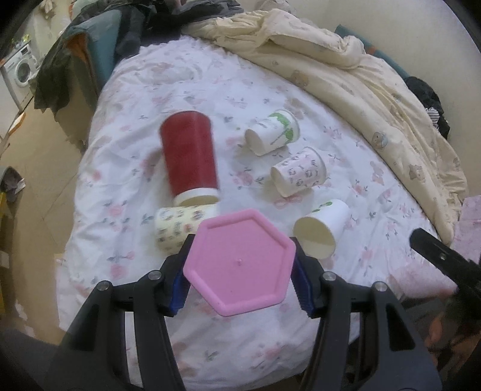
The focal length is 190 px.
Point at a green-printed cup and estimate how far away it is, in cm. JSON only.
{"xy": [274, 132], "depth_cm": 28.7}
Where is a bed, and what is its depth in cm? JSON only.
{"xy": [210, 90], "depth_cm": 38.1}
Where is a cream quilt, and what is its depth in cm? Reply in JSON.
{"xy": [346, 69], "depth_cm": 50.6}
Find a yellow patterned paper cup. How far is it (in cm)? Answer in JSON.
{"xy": [180, 226], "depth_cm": 18.4}
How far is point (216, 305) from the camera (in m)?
0.073
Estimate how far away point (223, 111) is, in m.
0.359
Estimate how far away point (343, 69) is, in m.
0.498
